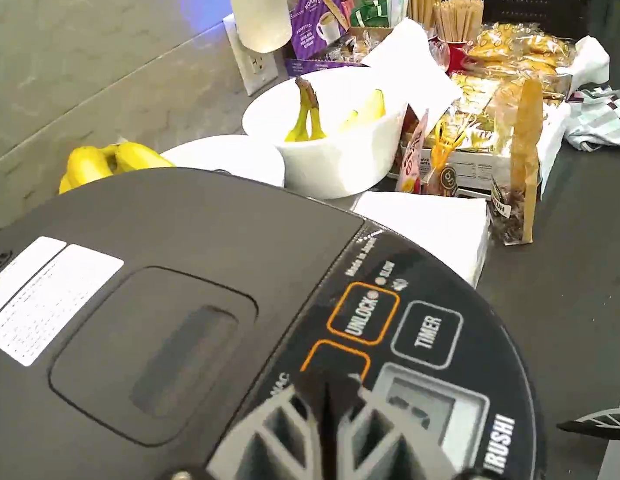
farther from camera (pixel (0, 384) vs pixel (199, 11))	Pixel (199, 11)
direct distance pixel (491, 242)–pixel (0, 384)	23.1 inches
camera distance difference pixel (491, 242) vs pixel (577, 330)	5.2 inches
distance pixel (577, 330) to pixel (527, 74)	18.6 inches
